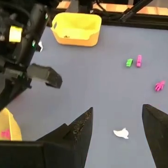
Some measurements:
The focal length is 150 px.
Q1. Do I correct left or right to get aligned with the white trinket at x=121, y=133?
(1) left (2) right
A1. 2

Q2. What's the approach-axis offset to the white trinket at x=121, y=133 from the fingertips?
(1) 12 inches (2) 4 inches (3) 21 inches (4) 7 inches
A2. 4

